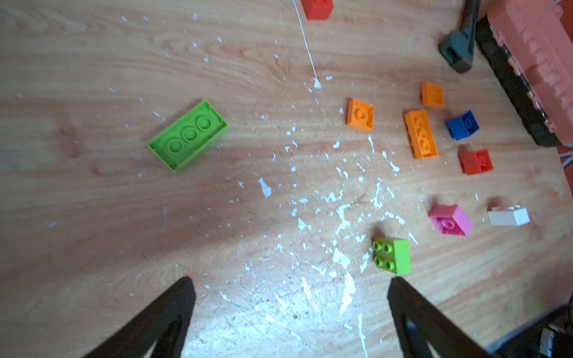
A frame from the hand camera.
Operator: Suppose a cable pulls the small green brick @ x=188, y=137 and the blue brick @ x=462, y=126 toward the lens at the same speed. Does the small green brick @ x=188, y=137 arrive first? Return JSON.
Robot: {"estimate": "yes"}
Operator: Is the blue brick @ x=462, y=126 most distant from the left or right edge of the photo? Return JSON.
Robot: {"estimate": "left"}
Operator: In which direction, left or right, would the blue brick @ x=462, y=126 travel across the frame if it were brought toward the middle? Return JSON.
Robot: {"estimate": "left"}
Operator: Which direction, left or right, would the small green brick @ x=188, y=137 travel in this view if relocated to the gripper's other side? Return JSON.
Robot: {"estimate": "right"}
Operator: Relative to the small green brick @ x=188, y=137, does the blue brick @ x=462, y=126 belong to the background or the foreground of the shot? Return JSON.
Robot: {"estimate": "the background"}
